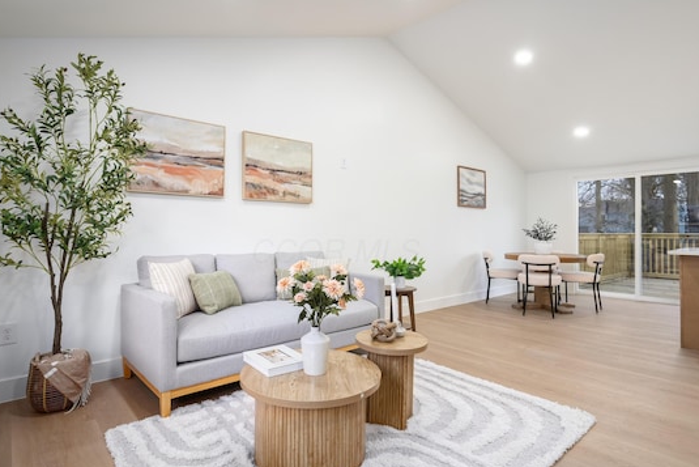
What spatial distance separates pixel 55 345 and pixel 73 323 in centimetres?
35

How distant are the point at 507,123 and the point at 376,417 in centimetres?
507

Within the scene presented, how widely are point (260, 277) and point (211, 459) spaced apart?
1.65 meters

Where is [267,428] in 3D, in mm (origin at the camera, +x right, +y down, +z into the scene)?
(-356, 840, 1639)

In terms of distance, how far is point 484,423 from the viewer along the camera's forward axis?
2128 mm

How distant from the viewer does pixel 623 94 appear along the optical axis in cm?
477

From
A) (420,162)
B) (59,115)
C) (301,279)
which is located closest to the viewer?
(301,279)

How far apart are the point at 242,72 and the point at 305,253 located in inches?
67.8

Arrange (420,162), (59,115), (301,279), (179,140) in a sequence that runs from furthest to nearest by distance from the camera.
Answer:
(420,162) → (179,140) → (59,115) → (301,279)

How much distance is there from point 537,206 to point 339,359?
616 centimetres

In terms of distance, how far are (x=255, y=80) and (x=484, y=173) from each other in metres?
3.92

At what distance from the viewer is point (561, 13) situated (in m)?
4.02

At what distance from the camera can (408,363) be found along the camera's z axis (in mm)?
2120

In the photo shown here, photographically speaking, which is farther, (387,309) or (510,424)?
(387,309)

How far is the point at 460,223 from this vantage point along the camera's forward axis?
5762 mm

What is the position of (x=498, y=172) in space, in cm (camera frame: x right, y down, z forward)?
(242, -99, 653)

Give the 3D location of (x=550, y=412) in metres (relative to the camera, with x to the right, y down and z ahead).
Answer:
(1.16, 1.04, 2.27)

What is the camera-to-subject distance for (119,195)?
2769 mm

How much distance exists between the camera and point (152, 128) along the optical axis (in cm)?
300

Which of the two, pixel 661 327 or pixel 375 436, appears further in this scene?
pixel 661 327

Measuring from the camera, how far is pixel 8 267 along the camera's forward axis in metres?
2.43

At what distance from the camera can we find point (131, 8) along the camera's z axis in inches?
98.7

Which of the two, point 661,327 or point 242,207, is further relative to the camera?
point 661,327
